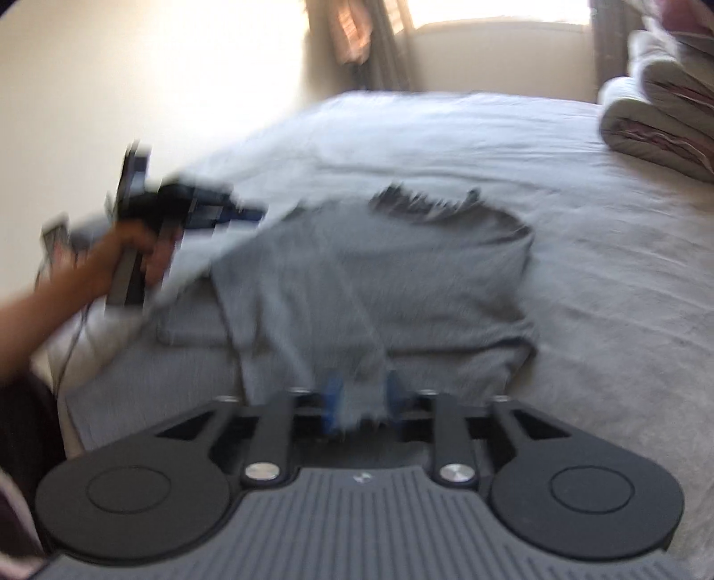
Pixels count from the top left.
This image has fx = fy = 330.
The distance from the camera to the grey garment at column 371, row 286 is 293 millimetres.
The camera sees pixel column 375, row 35 at a depth of 2037 millimetres.
Pixel column 405, row 74 is at a depth of 2218 millimetres.
From the grey garment at column 371, row 286 to pixel column 134, row 378 it is 244 millimetres.
Looking through the camera, pixel column 339, row 271 is about 318 millimetres away.
Between pixel column 437, row 331 and pixel column 450, row 441, the lens is nearest to pixel column 450, row 441.
Comparing how far pixel column 134, row 378 and pixel column 463, row 192 are from the camera, the farther is pixel column 463, row 192.
